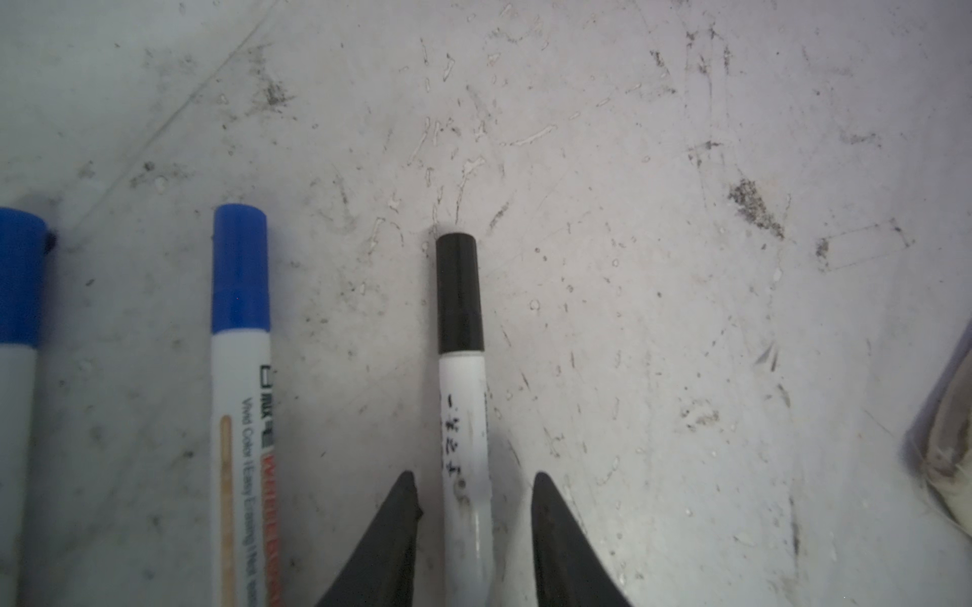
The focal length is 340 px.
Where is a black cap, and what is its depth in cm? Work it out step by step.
Position in the image: (457, 270)
Edge pixels: (453, 232), (461, 351)
Size in the image = √((461 - 453)² + (351 - 232)²) = 119 px
Physical size ≈ 3.5 cm
Distance from the camera = focal length × physical size / size in the image = 340 × 3.5 / 119 = 10.0 cm
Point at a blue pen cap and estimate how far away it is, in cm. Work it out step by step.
Position in the image: (241, 294)
Edge pixels: (236, 204), (241, 328)
Size in the image = √((241 - 236)² + (328 - 204)²) = 124 px
Physical size ≈ 3.3 cm
Distance from the camera = focal length × physical size / size in the image = 340 × 3.3 / 124 = 9.0 cm
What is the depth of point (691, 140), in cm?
14.1
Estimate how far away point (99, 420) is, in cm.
9.2
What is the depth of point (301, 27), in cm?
12.5
